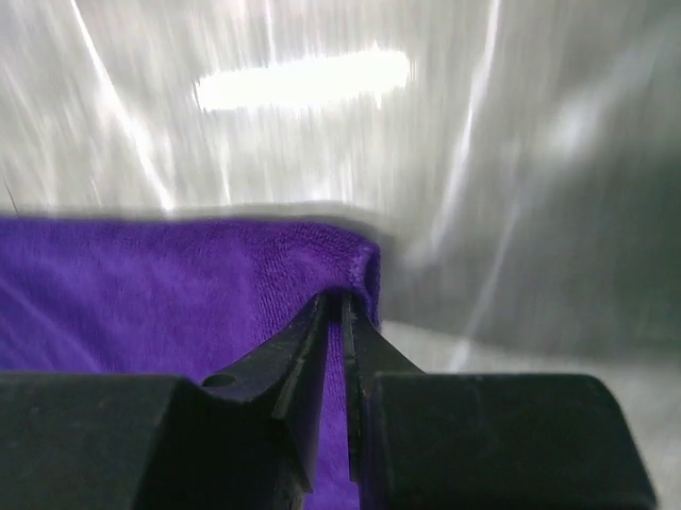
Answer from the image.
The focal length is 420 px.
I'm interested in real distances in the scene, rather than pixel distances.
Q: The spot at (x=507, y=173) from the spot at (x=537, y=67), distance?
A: roughly 1.1 inches
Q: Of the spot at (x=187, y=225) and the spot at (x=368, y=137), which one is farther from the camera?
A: the spot at (x=187, y=225)
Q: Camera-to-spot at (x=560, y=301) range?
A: roughly 5.0 inches
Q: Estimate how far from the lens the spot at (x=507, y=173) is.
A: roughly 4.7 inches
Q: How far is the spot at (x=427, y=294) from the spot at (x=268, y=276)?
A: roughly 2.2 inches
